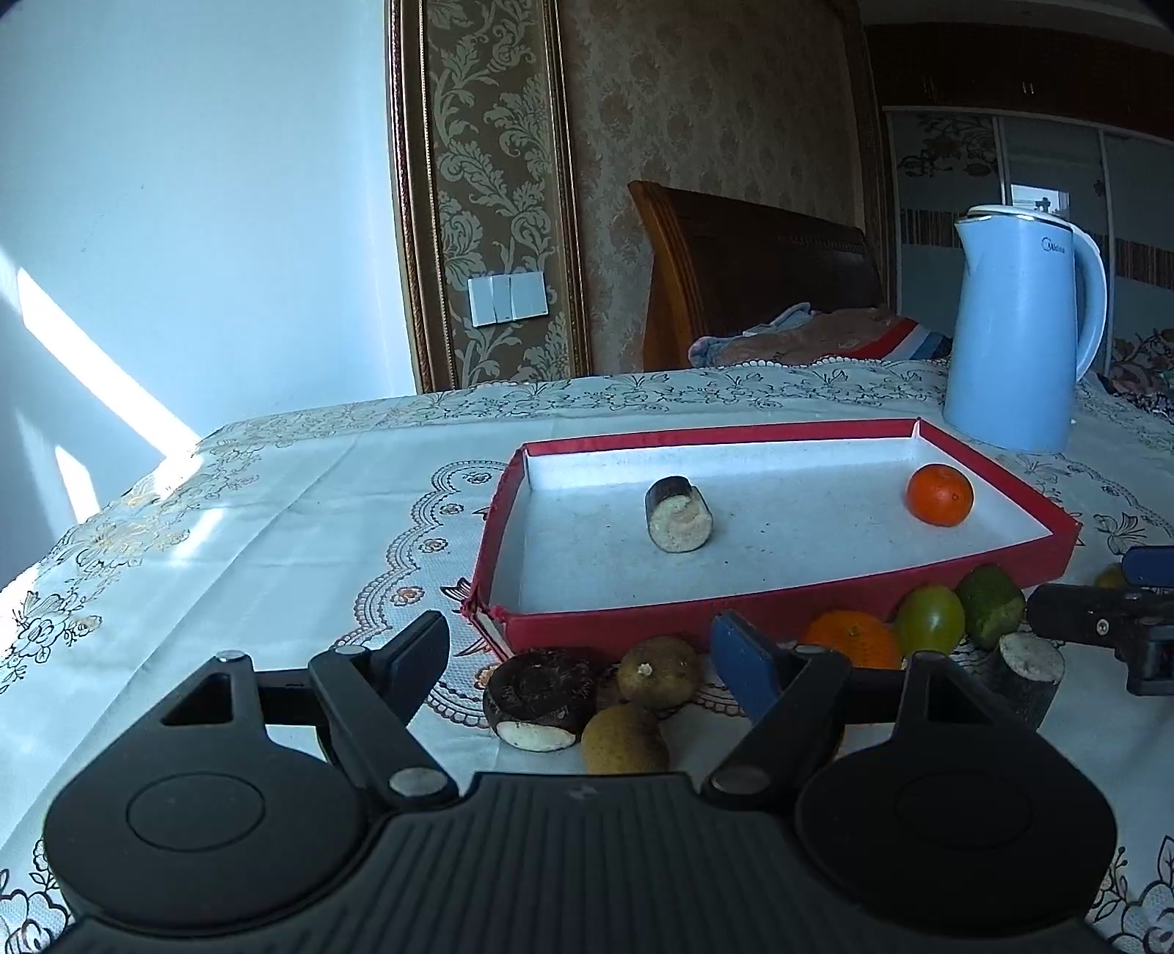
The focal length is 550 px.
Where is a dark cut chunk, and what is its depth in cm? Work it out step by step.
Location: (679, 502)
Edge pixels: (673, 476), (684, 553)
Size in the image = √((684 − 673)² + (553 − 476)²) = 78 px
Physical size ≈ 4.2 cm
Depth = focal length × physical size / size in the image = 550 × 4.2 / 78 = 29.6 cm
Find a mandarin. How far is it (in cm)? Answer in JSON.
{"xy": [940, 494], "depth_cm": 27.9}
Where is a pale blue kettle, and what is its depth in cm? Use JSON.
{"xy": [1021, 329], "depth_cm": 36.7}
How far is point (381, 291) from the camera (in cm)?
83.3
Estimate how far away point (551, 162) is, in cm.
96.7
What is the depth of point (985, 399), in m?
0.411
